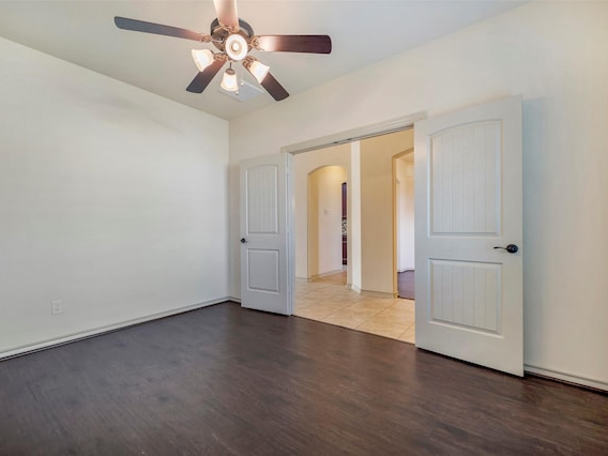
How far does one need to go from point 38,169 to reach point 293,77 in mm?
2715

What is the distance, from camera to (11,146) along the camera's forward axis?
243cm

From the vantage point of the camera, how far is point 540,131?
2107 mm

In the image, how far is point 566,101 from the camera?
2.02 meters

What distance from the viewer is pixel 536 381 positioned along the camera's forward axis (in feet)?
6.69

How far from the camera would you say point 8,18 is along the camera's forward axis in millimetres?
2186

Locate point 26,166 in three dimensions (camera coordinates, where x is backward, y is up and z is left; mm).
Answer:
(-2502, 568, 2562)

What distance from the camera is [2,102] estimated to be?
2398mm

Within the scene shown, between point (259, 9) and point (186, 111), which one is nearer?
point (259, 9)

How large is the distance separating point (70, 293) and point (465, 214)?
378 cm

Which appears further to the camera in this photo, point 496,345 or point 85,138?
point 85,138

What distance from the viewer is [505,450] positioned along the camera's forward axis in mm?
1401

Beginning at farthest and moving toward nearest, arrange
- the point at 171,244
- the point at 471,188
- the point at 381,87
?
the point at 171,244
the point at 381,87
the point at 471,188

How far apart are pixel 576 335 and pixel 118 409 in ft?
10.2

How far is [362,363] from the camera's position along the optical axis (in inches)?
90.6

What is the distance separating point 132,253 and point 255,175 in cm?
181

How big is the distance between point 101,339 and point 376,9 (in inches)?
155

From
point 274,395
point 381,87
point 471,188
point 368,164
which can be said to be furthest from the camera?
point 368,164

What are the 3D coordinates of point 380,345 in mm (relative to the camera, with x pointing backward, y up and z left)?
(-2665, -1114, -724)

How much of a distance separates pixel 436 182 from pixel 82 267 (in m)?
3.56

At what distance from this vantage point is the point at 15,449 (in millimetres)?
1393

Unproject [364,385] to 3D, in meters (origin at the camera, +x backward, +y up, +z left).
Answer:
(-1.97, -1.11, -0.42)

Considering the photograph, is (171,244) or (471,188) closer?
(471,188)
